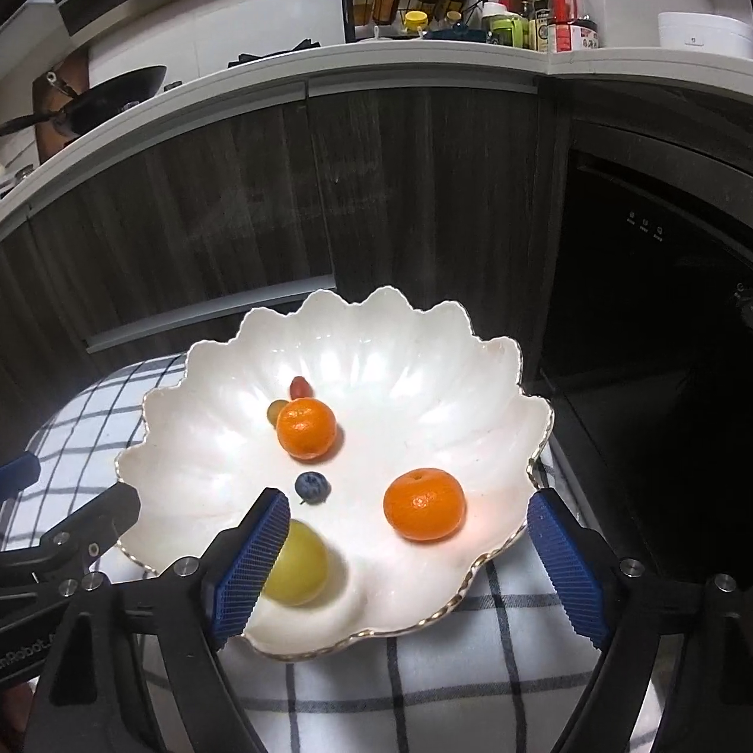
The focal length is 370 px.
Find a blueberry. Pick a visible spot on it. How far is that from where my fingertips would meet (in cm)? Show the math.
Where the fingertips would meet: pixel (411, 491), depth ≈ 12.9 cm
Blueberry: pixel (312, 487), depth ≈ 23.1 cm
Forward = object depth − fingertip depth = 23.1 − 12.9 = 10.2 cm
Right of the fingertips ≈ -6.5 cm
Down from the fingertips ≈ 2.7 cm
Straight-line distance = √(forward² + right² + down²) = √(10.2² + (-6.5)² + 2.7²) = 12.4 cm
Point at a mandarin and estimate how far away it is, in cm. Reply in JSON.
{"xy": [423, 504], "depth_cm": 19.1}
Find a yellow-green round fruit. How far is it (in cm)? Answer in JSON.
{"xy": [300, 565], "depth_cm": 15.7}
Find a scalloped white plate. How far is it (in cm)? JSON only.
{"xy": [379, 332], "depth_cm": 31.2}
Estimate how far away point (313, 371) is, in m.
0.319
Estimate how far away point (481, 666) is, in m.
0.152
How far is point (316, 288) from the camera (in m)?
0.613
